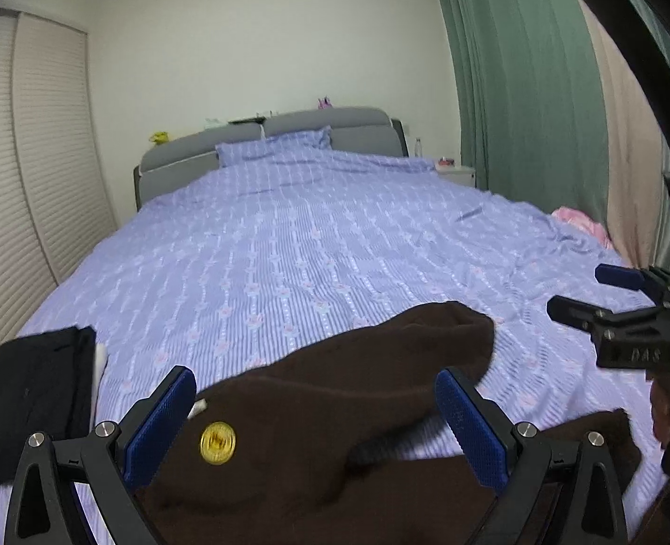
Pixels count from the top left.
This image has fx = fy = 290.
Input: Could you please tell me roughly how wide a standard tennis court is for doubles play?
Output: A doubles tennis court is about 10.97 metres (36 feet) wide.
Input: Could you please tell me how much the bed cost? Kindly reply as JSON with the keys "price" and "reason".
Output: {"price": null, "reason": "The price of the bed can't be told from the photo."}
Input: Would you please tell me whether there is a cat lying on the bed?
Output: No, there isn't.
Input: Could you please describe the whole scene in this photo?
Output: The photo shows a bedroom with a large bed in the middle, fitted with a grey padded headboard and a patterned lilac-blue cover. A dark brown garment is spread out at the near end, with folded black fabric off to the left. There are louvred doors on the left, curtains on the right, and dark gripper parts along the edges of the view.
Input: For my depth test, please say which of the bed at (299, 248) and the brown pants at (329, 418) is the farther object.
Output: the bed
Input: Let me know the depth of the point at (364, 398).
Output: approximately 0.259 metres
